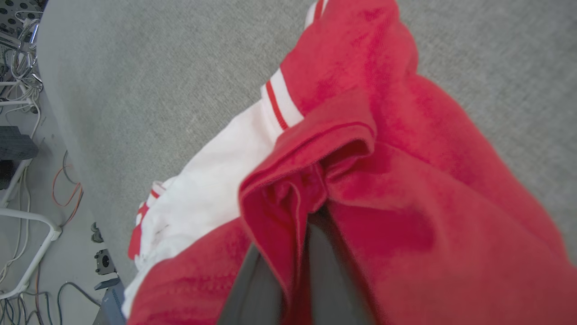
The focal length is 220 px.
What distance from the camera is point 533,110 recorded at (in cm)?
8.2
